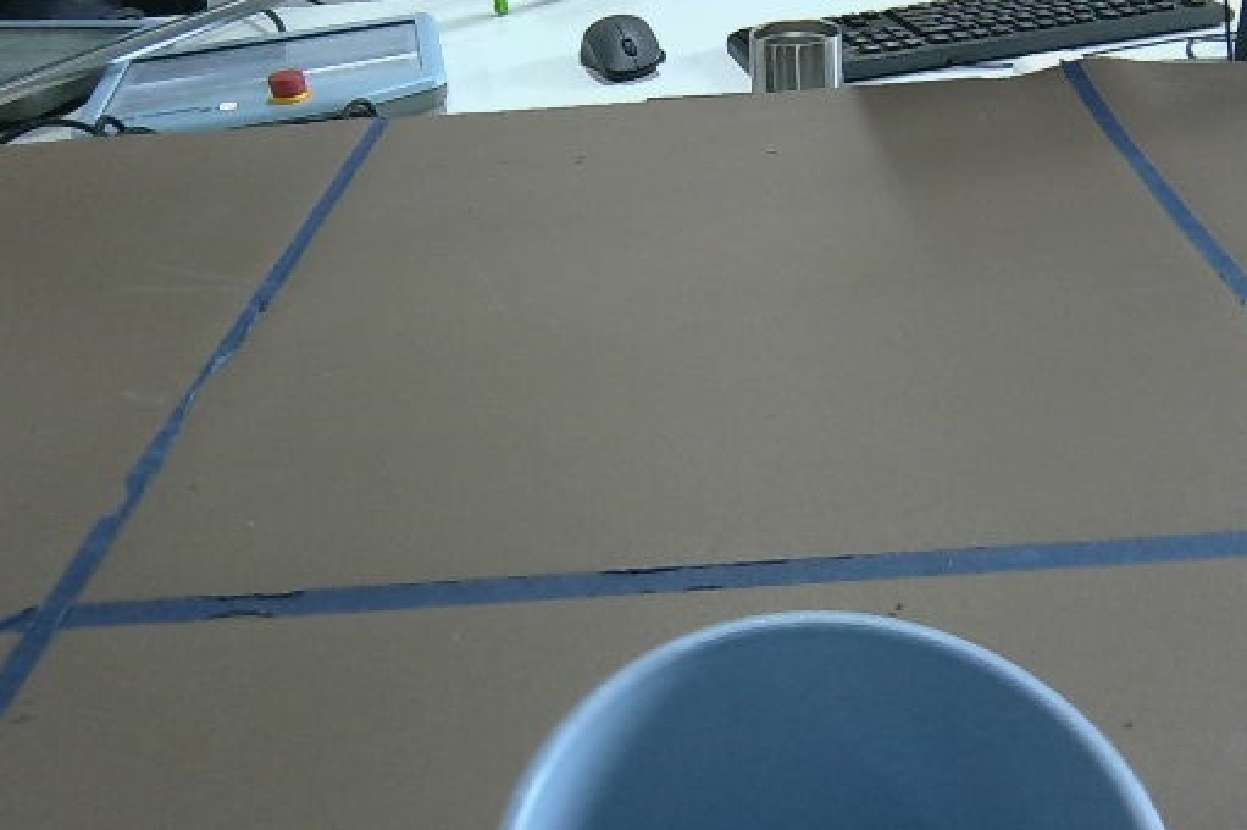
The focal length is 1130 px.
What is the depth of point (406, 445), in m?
0.39
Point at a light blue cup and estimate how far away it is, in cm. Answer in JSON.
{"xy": [796, 784], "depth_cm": 17.1}
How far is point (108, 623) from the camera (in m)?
0.32
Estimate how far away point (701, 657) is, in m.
0.16
